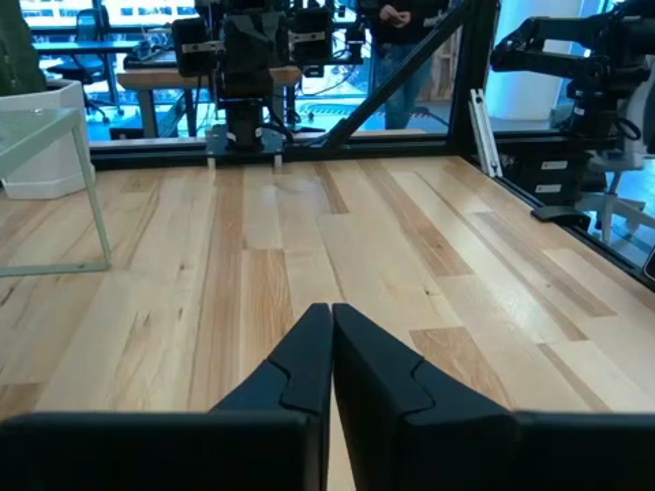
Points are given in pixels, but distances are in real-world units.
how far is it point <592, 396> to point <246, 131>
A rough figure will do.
around 23 in
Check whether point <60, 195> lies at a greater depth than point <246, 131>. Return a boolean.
false
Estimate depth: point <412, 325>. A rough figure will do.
around 15 in
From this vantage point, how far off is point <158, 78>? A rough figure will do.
around 73 in
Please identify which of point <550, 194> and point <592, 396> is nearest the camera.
point <592, 396>
